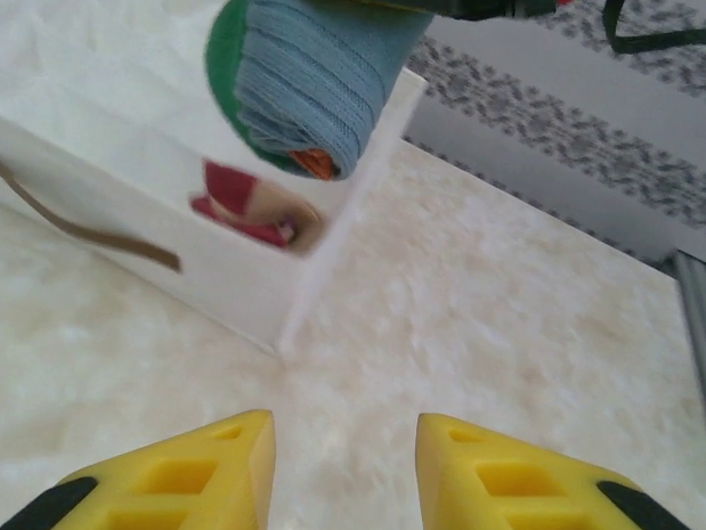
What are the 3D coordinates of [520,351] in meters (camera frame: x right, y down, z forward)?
(0.151, 0.078, 0.405)

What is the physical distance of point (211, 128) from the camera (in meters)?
0.377

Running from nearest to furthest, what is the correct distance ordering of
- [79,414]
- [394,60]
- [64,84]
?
[394,60], [79,414], [64,84]

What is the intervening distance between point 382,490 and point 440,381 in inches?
4.02

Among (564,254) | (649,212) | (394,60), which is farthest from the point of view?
(649,212)

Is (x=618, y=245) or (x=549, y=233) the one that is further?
(x=618, y=245)

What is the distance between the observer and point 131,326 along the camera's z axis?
1.005ft

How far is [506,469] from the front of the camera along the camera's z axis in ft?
0.234

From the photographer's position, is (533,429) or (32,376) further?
(533,429)

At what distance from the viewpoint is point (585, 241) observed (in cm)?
57.0

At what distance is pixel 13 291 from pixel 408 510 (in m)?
0.300

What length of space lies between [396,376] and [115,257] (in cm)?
23.0

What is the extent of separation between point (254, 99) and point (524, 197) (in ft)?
1.876

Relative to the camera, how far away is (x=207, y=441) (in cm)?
7.4

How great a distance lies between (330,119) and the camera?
161 millimetres

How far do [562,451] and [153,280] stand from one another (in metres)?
0.338

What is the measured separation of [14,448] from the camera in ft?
0.779

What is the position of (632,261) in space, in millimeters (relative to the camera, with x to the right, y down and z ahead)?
(352, -4, 569)

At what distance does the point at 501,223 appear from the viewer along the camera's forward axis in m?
0.535

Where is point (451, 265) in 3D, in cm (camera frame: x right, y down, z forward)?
(9.9, 0.0, 45.7)

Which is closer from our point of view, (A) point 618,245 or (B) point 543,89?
(B) point 543,89

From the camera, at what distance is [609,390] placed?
1.333ft

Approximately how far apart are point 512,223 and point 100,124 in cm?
43.8
